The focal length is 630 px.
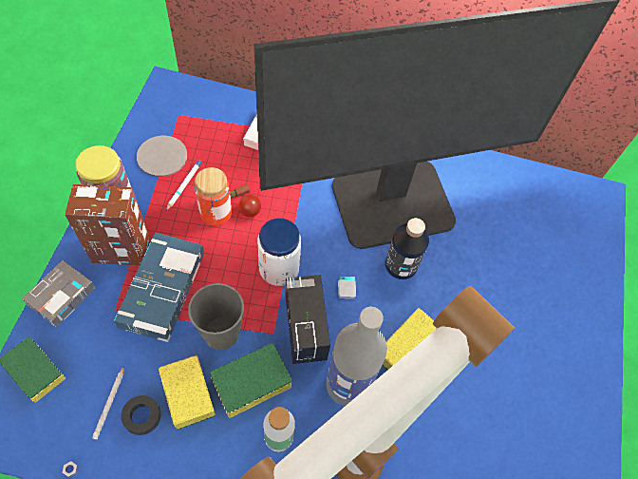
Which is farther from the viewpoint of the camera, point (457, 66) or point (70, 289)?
point (70, 289)

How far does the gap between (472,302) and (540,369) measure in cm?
51.2

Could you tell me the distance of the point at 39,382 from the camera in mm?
1014

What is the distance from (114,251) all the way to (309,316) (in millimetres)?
359

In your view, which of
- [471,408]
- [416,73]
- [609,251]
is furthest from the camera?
[609,251]

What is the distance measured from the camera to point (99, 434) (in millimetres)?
1005

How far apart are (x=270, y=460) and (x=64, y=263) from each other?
631 millimetres

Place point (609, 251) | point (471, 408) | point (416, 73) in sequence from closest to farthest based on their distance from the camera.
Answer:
point (416, 73) < point (471, 408) < point (609, 251)

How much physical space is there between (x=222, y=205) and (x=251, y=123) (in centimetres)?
25.9

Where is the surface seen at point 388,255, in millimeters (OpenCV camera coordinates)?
(128, 28, 1144)

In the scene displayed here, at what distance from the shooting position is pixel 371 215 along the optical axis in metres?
1.22

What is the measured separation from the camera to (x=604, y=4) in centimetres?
88.5

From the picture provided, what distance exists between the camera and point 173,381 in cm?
101.8

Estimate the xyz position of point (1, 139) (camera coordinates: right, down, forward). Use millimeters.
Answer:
(-1176, -372, 2383)

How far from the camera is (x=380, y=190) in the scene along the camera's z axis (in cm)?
122.1

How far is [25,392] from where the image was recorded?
3.299ft

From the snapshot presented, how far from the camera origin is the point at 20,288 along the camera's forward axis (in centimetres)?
210.3

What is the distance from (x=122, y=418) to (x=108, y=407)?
0.04 m

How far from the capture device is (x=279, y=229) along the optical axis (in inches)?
41.62

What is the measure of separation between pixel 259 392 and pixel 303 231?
33.0cm

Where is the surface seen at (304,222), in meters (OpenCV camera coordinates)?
(-0.028, -0.032, 1.217)

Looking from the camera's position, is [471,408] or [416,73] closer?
[416,73]
